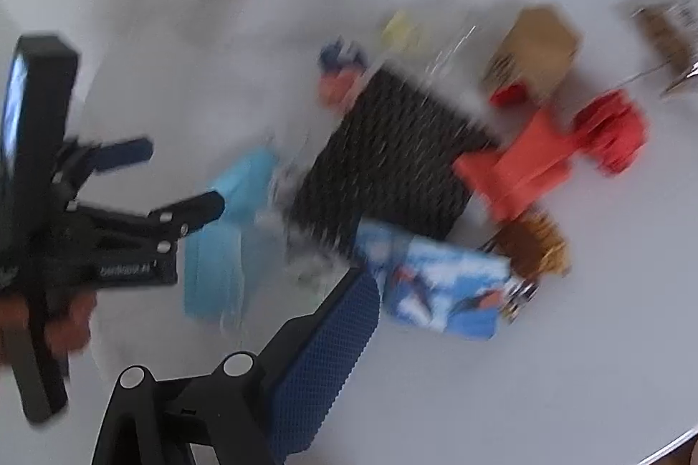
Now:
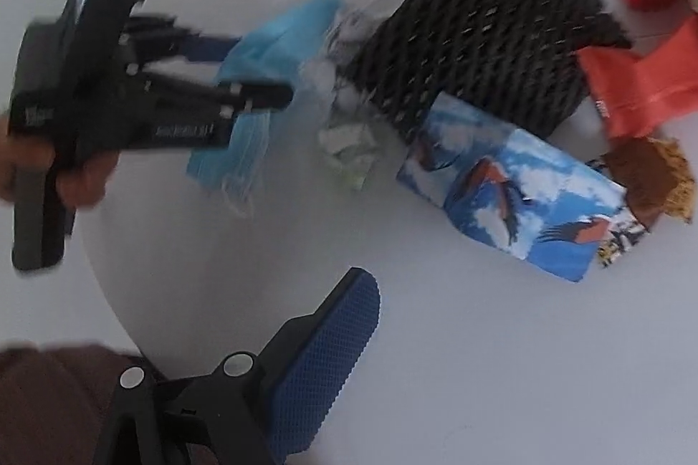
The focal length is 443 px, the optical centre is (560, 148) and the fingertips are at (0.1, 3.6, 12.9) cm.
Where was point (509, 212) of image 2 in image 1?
[421, 299]
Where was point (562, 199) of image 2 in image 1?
[459, 281]
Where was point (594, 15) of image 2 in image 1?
[460, 131]
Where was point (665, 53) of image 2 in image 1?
[521, 146]
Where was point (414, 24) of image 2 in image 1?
[329, 169]
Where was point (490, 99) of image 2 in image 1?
[397, 216]
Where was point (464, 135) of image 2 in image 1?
[384, 247]
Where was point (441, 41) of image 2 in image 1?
[351, 179]
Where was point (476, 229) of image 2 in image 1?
[404, 315]
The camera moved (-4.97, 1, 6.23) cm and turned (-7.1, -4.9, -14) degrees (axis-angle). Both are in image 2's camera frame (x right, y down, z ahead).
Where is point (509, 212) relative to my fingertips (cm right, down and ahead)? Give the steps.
Same point in image 1: (421, 299)
Lens distortion: too large to triangulate
Depth ≈ 17.9 cm
Right of the camera = (x - centre x) * depth / focal length = (509 - 560) * 17.9 / 443 = -2.1 cm
Down from the camera = (y - centre y) * depth / focal length = (212 - 148) * 17.9 / 443 = 2.6 cm
Offset = (right, down, depth) - fingertips = (-2.1, 2.6, 17.9) - (0.1, 3.6, 12.9) = (-2.2, -1.0, 5.0) cm
Would closing now pinch that exact spot? no
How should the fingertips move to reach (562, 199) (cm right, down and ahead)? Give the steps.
Same point in image 1: (459, 281)
Lens distortion: too large to triangulate
Depth ≈ 18.6 cm
Right of the camera = (x - centre x) * depth / focal length = (562 - 560) * 18.6 / 443 = 0.1 cm
Down from the camera = (y - centre y) * depth / focal length = (199 - 148) * 18.6 / 443 = 2.1 cm
Offset = (right, down, depth) - fingertips = (0.1, 2.1, 18.6) - (0.1, 3.6, 12.9) = (0.0, -1.5, 5.7) cm
Would closing now pinch that exact spot? no
